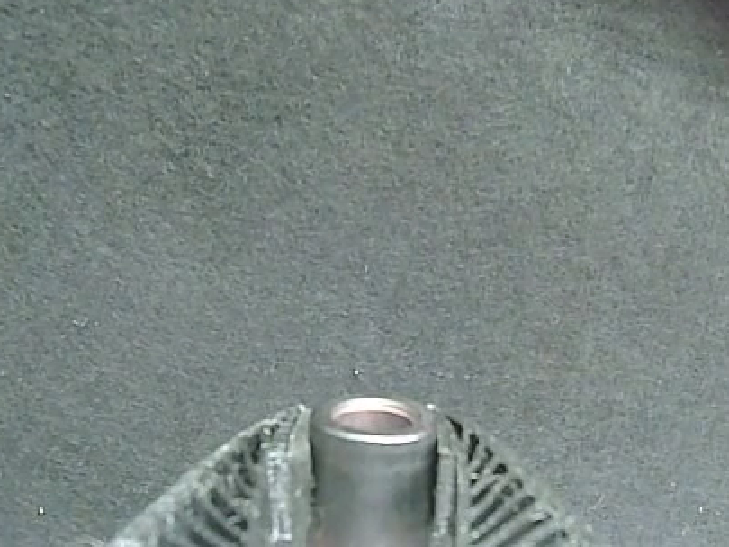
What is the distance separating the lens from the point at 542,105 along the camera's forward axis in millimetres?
228

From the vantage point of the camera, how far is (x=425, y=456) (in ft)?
0.397

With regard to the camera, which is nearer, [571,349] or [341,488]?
[341,488]

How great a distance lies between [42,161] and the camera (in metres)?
0.219

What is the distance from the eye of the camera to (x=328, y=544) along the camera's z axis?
12.2 cm

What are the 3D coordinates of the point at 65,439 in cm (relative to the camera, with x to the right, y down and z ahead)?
(-8.0, 4.4, 21.9)

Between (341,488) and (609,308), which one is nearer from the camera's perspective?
(341,488)

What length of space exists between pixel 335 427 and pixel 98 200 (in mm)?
126

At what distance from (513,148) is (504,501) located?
0.140 m

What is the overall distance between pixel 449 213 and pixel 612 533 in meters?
0.103

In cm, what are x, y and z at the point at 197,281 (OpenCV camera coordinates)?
(-4.5, 0.2, 22.1)

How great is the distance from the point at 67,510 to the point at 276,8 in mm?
146

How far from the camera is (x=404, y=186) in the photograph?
8.87 inches

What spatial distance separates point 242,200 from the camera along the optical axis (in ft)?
0.729

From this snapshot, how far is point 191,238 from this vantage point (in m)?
0.221

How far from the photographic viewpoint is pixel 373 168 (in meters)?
0.225

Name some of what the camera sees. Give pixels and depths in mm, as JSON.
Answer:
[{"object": "felt-like desk", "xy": [87, 161], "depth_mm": 219}]
